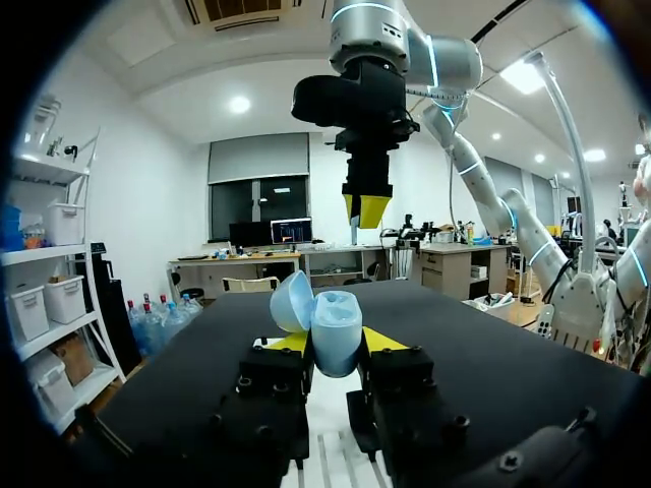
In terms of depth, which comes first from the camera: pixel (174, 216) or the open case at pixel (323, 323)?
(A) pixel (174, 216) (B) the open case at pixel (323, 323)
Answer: B
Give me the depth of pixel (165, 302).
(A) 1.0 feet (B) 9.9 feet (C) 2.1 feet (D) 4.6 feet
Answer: D
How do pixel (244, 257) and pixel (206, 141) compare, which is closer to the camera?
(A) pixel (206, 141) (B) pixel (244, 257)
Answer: B
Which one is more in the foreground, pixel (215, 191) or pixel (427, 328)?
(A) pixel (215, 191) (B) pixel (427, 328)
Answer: B
